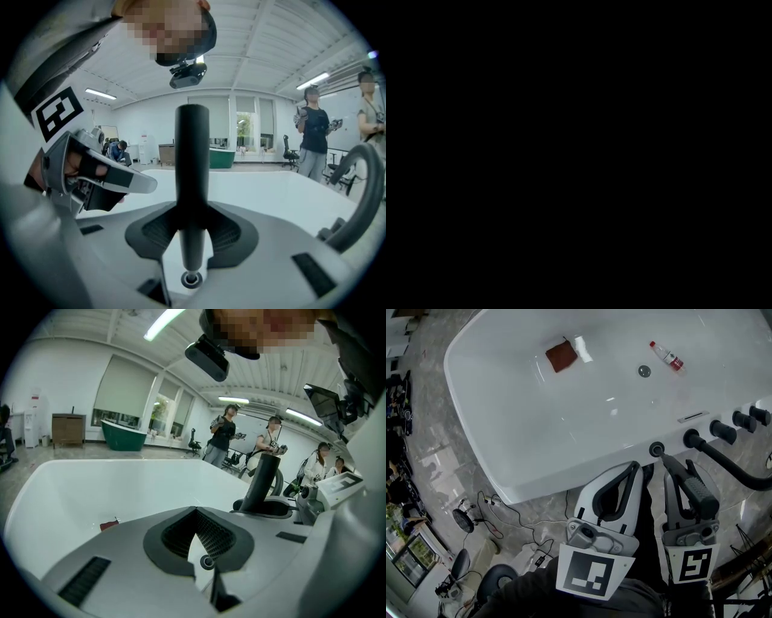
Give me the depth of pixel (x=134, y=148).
3.20 m
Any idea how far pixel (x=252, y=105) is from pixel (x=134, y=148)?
4.77 m
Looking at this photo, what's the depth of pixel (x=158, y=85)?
2.45 m
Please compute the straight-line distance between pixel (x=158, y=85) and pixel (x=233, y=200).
3.59 m
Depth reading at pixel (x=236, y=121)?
2.87 m
